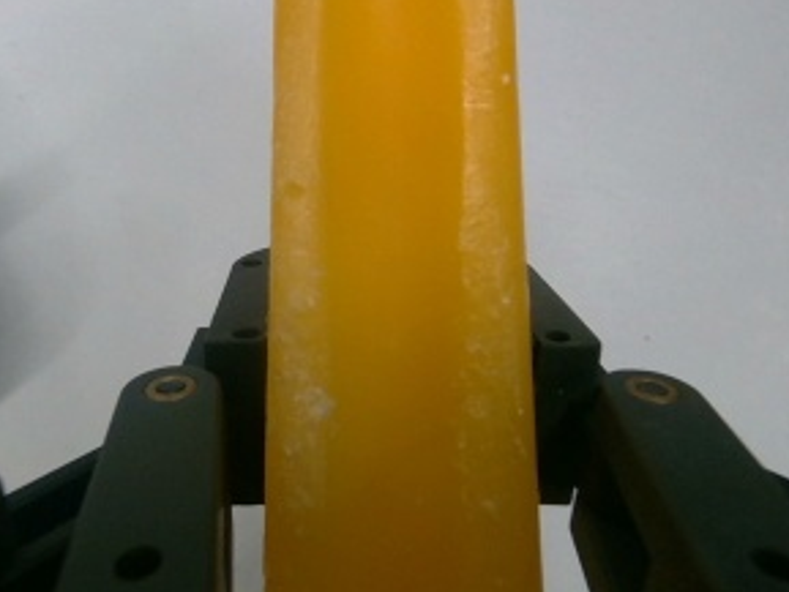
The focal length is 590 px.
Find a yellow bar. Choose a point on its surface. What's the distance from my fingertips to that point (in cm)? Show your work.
Where the fingertips would meet: pixel (391, 321), depth ≈ 11.2 cm
Yellow bar: pixel (399, 435), depth ≈ 7.2 cm
Ahead = object depth - fingertip depth = 7.2 - 11.2 = -4.0 cm
Right of the fingertips ≈ -0.2 cm
Down from the fingertips ≈ 1.3 cm
Straight-line distance = √(ahead² + right² + down²) = √((-4.0)² + (-0.2)² + 1.3²) = 4.2 cm
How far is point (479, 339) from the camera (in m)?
0.074
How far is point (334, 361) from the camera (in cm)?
7.4
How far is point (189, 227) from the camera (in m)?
0.209
